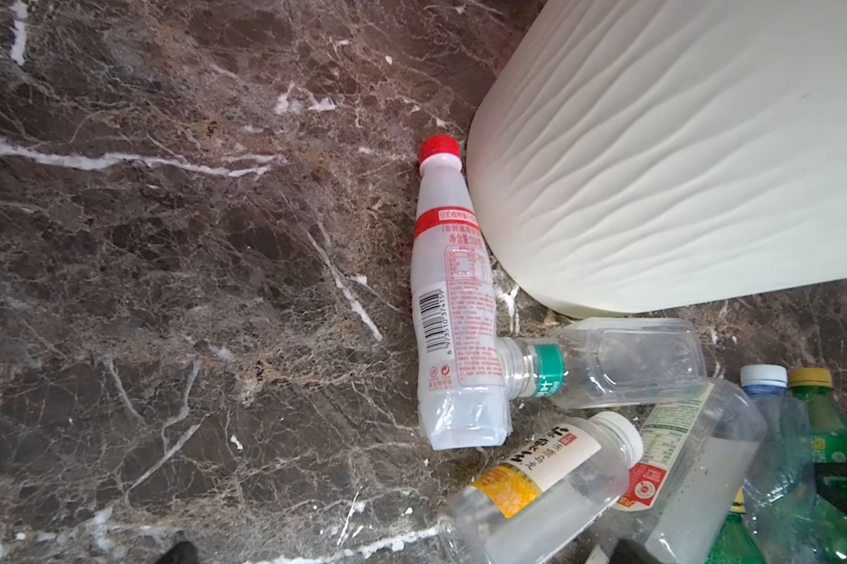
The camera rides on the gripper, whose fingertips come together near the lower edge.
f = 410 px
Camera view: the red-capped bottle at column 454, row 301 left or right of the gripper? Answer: I'm going with right.
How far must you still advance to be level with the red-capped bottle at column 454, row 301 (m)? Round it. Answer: 0.17 m more.
